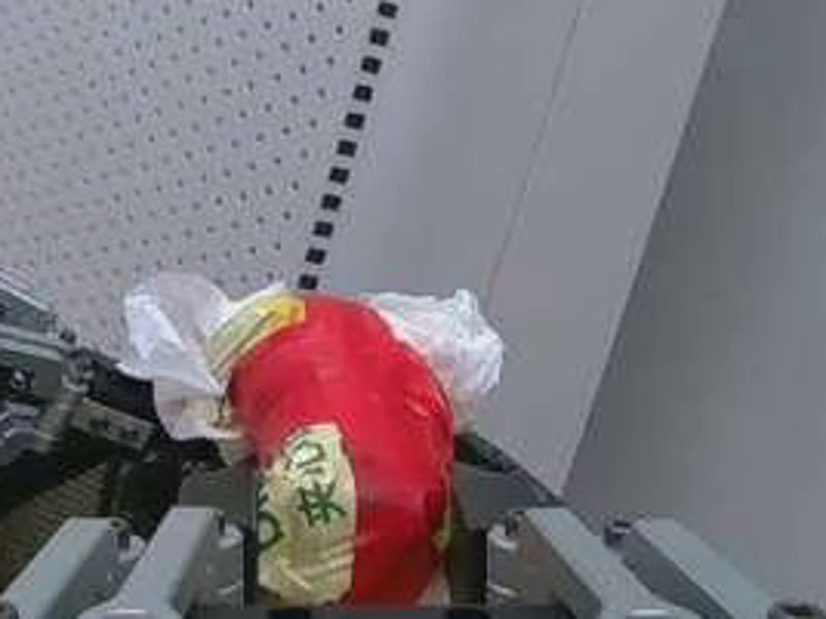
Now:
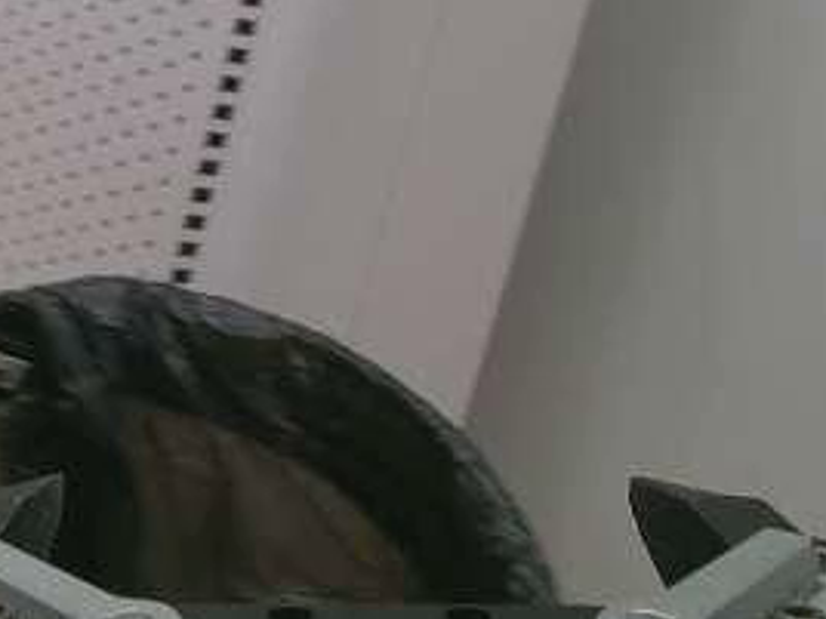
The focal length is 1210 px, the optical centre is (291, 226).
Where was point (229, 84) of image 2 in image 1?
[361, 93]
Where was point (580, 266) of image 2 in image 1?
[693, 301]
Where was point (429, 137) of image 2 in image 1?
[554, 153]
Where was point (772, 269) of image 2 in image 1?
out of view
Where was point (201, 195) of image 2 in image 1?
[330, 198]
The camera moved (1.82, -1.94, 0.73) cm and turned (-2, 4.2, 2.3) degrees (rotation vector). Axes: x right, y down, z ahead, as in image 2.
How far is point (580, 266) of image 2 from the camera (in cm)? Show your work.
Match in image 1: (693, 301)
Lens distortion: small
Corrected for the turn = (693, 301) rotated by (2, -4.2, -2.3) degrees = (598, 243)
Parallax in y = 243 - 266 = -23 px
Pixels from centre = 243 - 226 = 17 px
Depth = (focal length * move down - pixels from centre * move ahead) / parallax = (1210 * (-1.94) - 17 * 0.73) / (-23) = (-2347.4 - 12.41) / (-23) = -2359.81 / (-23) = 102.6 cm
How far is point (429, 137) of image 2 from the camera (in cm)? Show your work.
Match in image 1: (554, 153)
Lens distortion: small
Corrected for the turn = (554, 153) rotated by (2, -4.2, -2.3) degrees = (459, 103)
Parallax in y = 103 - 137 = -34 px
Pixels from centre = 103 - 226 = -123 px
Depth = (focal length * move down - pixels from centre * move ahead) / parallax = (1210 * (-1.94) - (-123) * 0.73) / (-34) = (-2347.4 - (-89.79)) / (-34) = -2257.61 / (-34) = 66.4 cm
